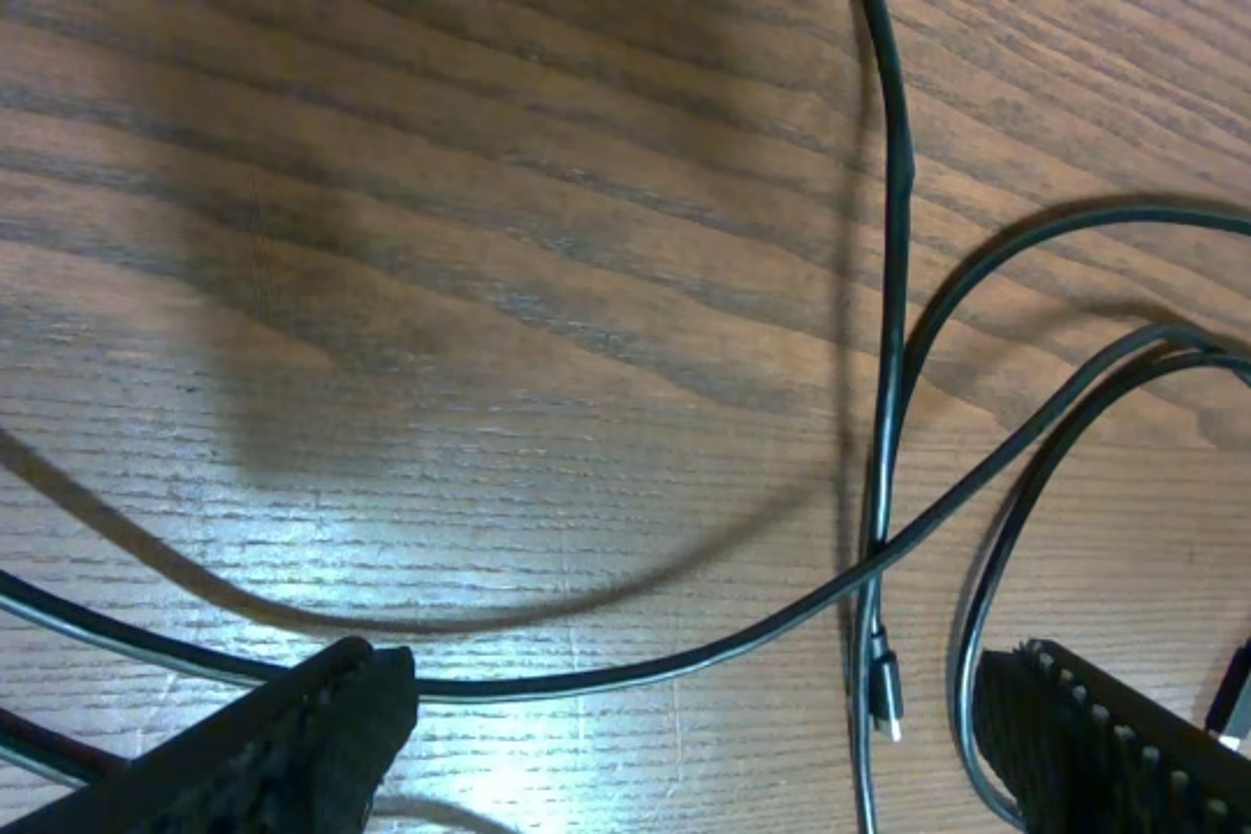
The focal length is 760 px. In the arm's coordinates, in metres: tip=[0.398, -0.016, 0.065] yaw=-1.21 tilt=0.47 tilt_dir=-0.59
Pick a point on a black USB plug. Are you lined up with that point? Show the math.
Black USB plug: pixel (1247, 675)
Spot straight below the gripper: (565, 513)
Error right in the picture: about 0.242 m
Error up in the picture: about -0.087 m
Picture right, in the arm's axes = (cos(yaw), sin(yaw)) = (cos(-1.21), sin(-1.21)) = (0.353, -0.936)
Picture up, in the arm's axes = (-sin(yaw), cos(yaw)) = (0.936, 0.353)
Move = error right * picture right + error up * picture up = 0.242 * (0.353, -0.936) + (-0.087) * (0.936, 0.353) = (0.004, -0.257) m
Target = tip + move = (0.398, -0.016) + (0.004, -0.257) = (0.402, -0.273) m
Length of the move = sqrt(0.004^2 + (-0.257)^2) = 0.257 m
Lined up (within 0.02 m)? 0.257 >= 0.02, so no
